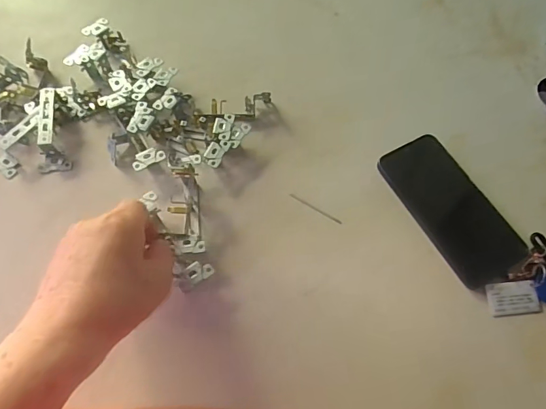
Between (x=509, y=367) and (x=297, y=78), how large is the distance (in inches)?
15.15

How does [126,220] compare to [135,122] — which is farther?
[135,122]

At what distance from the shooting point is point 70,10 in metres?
0.565

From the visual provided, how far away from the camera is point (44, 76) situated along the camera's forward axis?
1.675 feet

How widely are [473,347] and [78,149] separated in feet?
1.464

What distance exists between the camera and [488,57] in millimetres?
508

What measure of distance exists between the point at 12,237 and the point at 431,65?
1.676ft

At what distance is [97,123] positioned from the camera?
483mm

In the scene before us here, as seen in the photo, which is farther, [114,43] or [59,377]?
[114,43]

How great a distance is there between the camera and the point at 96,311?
0.872 feet

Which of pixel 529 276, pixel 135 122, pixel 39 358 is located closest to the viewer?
pixel 39 358

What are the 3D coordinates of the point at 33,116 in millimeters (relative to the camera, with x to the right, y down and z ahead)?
(-245, -91, 455)

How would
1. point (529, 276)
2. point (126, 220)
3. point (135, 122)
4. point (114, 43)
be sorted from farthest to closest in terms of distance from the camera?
point (114, 43) > point (135, 122) > point (529, 276) > point (126, 220)

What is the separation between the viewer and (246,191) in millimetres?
435

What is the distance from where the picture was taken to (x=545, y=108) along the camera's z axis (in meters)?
0.464

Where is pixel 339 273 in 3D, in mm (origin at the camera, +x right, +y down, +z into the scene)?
(65, 66, 391)

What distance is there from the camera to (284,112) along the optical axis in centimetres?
48.2

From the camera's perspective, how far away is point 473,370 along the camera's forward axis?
350 mm

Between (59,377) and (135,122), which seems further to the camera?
(135,122)

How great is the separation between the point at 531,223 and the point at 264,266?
278mm

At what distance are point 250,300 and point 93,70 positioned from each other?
1.080 feet

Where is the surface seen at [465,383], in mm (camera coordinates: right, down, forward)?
(169, 157, 344)

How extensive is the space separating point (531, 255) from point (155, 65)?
1.491 ft
